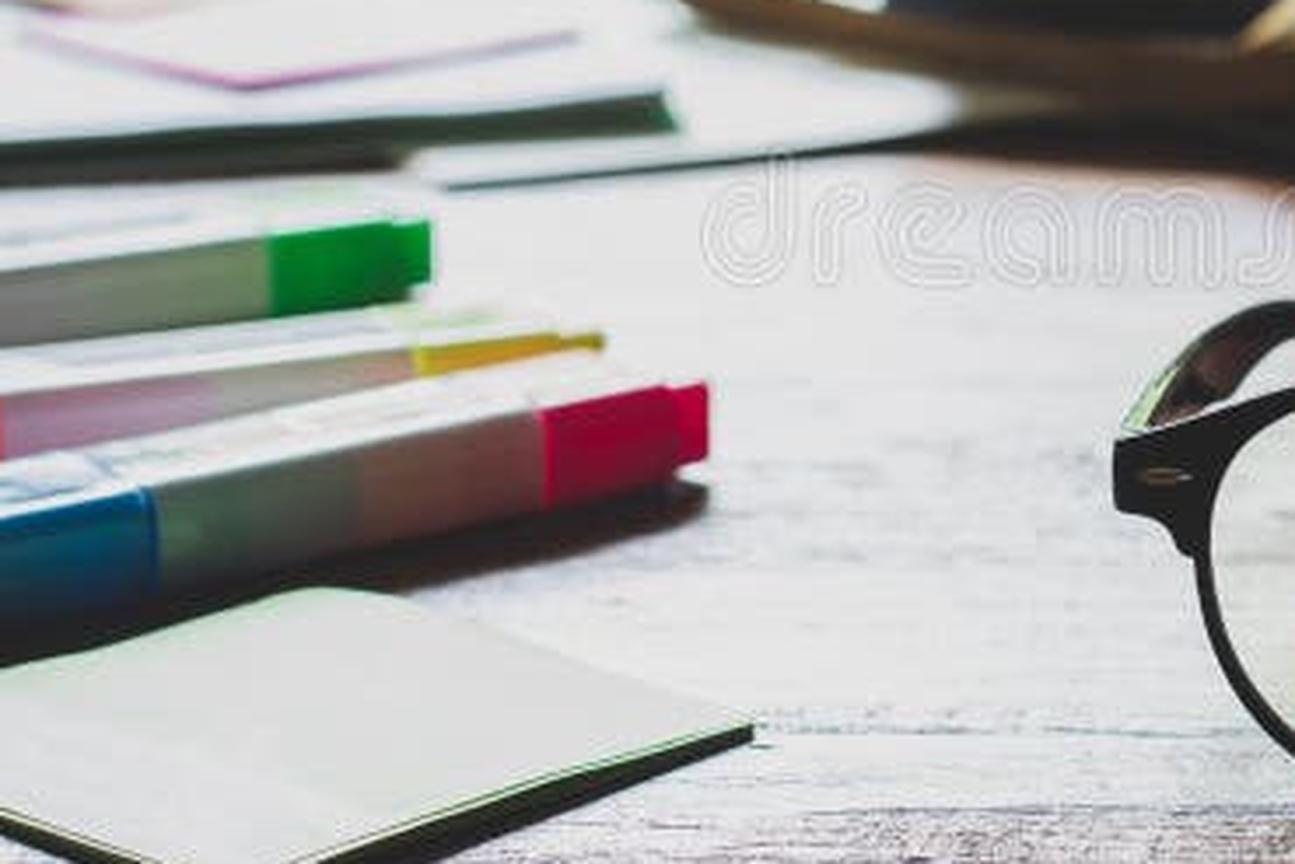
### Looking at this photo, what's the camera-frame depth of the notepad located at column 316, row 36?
Roughly 33.1 in from the viewpoint.

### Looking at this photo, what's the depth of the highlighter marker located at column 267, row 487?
Roughly 23.7 in from the viewpoint.

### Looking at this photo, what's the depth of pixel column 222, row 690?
Roughly 22.5 in from the viewpoint.

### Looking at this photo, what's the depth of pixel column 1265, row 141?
Roughly 32.4 in from the viewpoint.

